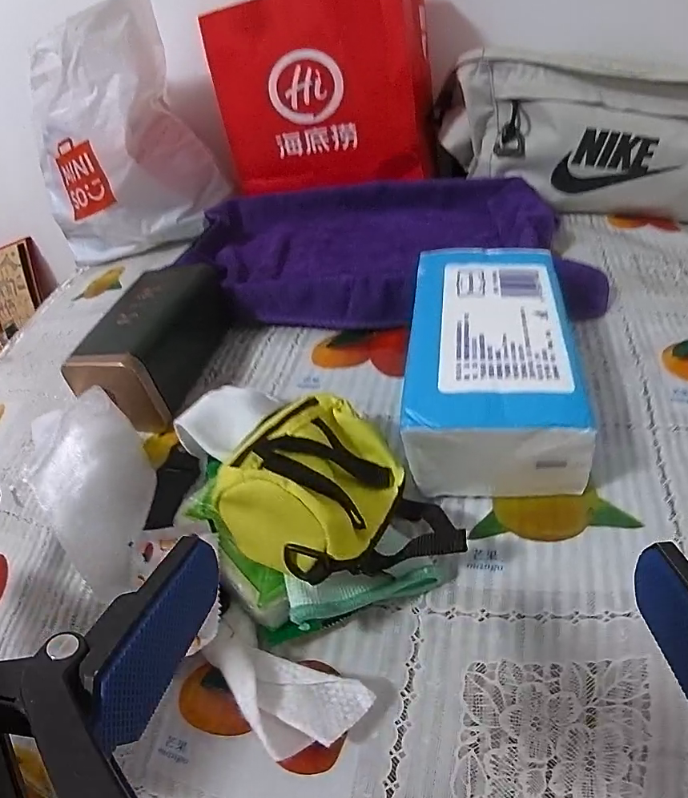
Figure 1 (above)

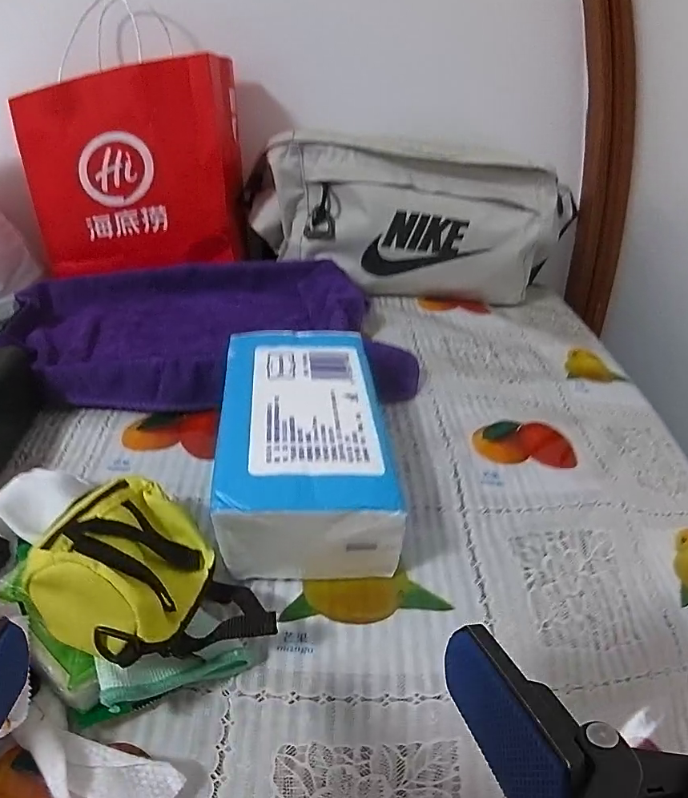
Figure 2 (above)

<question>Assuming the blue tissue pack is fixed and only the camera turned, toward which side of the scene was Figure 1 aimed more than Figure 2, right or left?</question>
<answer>Left.</answer>
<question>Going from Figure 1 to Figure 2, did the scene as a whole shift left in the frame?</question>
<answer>Yes.</answer>
